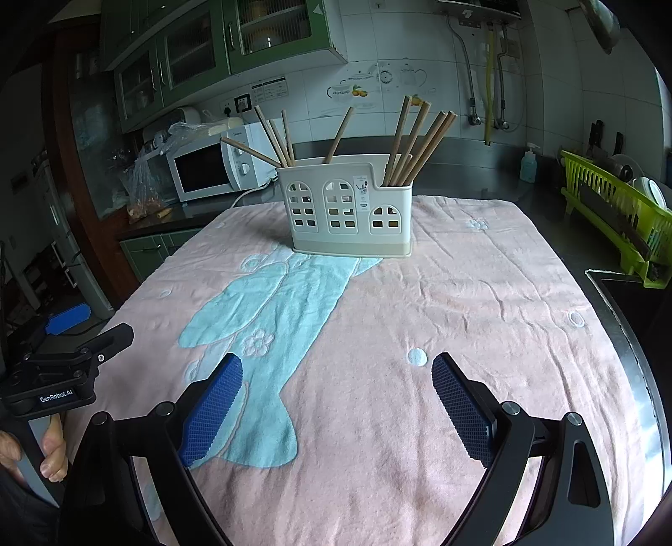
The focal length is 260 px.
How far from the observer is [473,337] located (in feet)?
0.789

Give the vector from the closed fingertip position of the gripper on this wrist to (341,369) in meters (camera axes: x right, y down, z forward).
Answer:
(0.005, 0.044, 0.110)

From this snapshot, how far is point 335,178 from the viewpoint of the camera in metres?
0.326

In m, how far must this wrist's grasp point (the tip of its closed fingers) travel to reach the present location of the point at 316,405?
0.109

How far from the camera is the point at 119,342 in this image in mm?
137

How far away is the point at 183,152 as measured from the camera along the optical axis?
80.6cm

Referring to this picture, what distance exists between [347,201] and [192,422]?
329mm

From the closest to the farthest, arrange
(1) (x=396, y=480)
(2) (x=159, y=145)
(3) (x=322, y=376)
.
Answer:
(1) (x=396, y=480) → (3) (x=322, y=376) → (2) (x=159, y=145)

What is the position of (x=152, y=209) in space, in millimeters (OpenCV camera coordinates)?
(-867, -364, 966)

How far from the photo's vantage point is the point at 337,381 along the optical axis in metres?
0.229

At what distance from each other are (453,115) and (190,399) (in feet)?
1.012

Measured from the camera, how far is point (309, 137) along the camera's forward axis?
1031mm

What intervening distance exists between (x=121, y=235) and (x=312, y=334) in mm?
1238

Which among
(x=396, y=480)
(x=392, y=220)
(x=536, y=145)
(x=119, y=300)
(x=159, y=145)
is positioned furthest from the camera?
(x=119, y=300)

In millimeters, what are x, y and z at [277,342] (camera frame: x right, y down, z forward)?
(-63, 63, 276)

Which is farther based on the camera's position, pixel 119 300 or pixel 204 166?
pixel 119 300

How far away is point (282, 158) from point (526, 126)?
1.106m

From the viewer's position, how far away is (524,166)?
0.728 m

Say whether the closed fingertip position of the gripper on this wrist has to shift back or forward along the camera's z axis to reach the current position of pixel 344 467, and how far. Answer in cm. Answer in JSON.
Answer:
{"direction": "forward", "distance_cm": 3.4}

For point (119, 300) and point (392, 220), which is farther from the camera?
point (119, 300)

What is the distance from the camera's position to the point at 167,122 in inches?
34.92

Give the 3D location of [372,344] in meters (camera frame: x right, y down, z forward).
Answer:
(0.039, 0.060, 0.258)

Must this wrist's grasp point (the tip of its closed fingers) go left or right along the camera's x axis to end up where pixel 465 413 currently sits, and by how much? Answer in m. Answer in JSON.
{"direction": "right", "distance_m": 0.043}

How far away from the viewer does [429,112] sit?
0.854m

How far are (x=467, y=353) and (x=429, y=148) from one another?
0.230 m

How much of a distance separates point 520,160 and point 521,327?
1.045 meters
